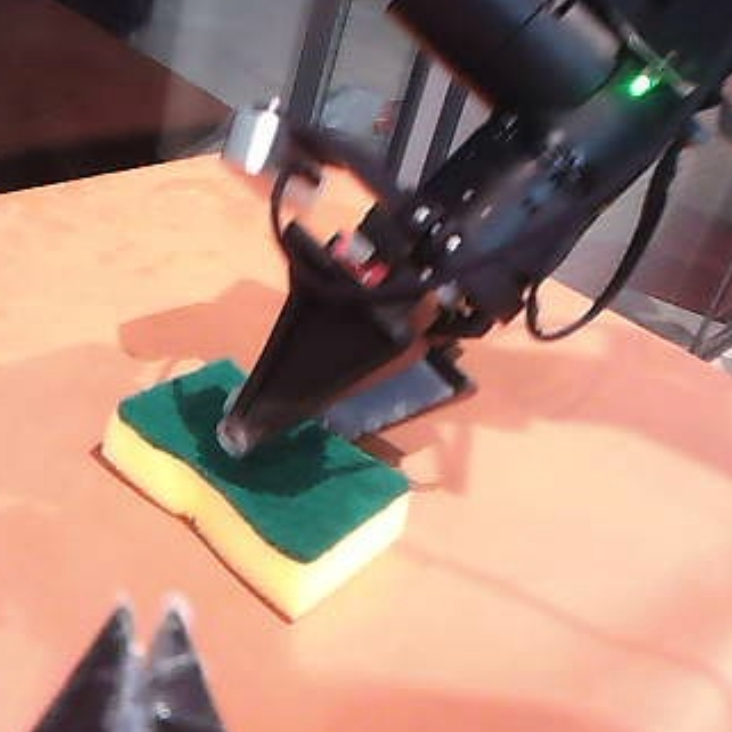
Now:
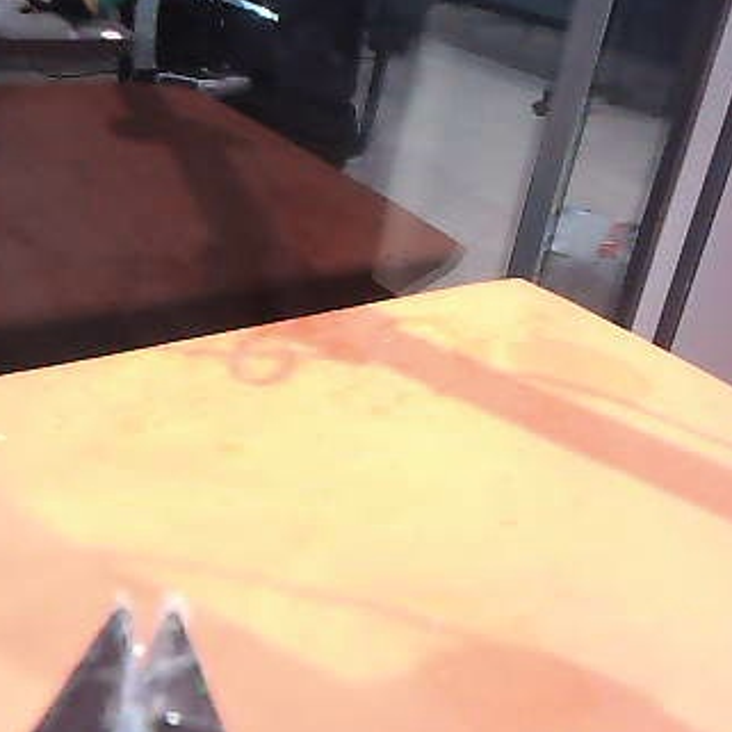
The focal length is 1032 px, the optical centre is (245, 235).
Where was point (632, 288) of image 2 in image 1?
[394, 158]
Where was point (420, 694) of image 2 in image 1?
[175, 532]
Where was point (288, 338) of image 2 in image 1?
[56, 202]
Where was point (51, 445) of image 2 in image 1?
out of view
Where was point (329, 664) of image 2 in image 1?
[86, 511]
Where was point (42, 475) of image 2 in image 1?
out of view
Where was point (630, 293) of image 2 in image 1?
[392, 163]
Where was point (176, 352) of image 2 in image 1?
out of view
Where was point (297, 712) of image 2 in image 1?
[52, 558]
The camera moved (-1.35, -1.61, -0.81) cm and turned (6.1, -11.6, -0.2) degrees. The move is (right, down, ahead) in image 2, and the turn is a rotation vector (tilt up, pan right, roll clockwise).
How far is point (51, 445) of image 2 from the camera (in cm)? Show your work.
Same point in image 1: out of view, so can't triangulate
Depth ≈ 49.9 cm
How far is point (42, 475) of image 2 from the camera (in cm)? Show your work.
Same point in image 1: out of view, so can't triangulate
Depth ≈ 47.7 cm
